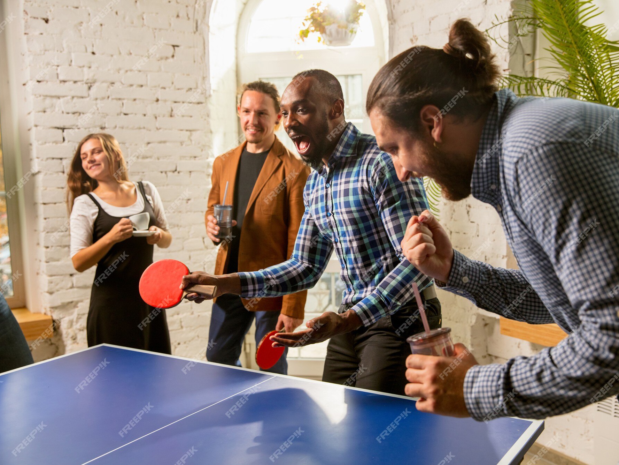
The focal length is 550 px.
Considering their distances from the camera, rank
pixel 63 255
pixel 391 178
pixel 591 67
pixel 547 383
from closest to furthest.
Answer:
pixel 547 383 < pixel 391 178 < pixel 591 67 < pixel 63 255

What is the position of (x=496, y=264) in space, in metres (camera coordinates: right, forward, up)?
(1.06, 3.05, -0.18)

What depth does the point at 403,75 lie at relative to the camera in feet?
3.70

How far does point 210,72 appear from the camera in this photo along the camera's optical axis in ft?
12.8

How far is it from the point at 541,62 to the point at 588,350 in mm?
2520

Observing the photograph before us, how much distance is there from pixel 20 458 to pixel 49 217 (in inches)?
94.6

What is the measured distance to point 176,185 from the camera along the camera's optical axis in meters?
3.85

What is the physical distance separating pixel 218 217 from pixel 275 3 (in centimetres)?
217

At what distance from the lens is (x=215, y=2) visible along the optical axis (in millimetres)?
3928

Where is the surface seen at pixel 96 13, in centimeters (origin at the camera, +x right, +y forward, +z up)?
(-137, 355, 141)

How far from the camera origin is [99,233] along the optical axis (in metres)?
2.93

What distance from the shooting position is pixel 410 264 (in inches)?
71.9

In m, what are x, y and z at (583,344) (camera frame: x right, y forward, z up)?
(0.43, 0.85, -0.18)

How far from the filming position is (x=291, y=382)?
5.95ft

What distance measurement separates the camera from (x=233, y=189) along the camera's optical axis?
10.1 ft

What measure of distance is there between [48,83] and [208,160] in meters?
1.11

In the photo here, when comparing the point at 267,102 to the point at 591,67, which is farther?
the point at 267,102

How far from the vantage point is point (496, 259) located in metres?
3.04

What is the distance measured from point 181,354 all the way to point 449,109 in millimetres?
3268

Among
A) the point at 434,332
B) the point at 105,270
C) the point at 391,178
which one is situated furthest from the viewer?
the point at 105,270

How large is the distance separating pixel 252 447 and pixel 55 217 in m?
2.68

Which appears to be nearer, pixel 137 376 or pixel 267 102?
pixel 137 376
